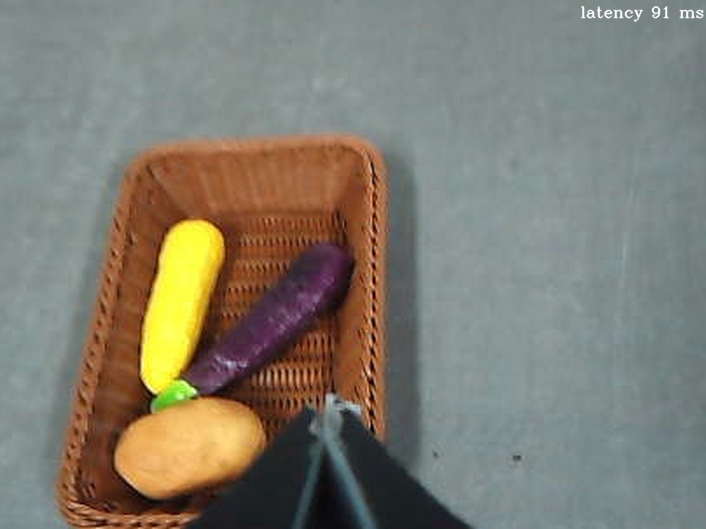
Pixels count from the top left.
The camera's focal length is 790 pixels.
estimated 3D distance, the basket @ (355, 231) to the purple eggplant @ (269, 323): 3.9 inches.
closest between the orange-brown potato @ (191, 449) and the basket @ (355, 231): The orange-brown potato.
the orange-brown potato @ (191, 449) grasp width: 2.1 inches.
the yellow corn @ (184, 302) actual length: 5.0 inches.
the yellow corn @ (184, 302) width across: 1.6 inches.
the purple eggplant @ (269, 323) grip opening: 1.3 inches.
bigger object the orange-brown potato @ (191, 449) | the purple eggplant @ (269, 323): The purple eggplant.
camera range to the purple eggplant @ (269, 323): 20.6 inches.
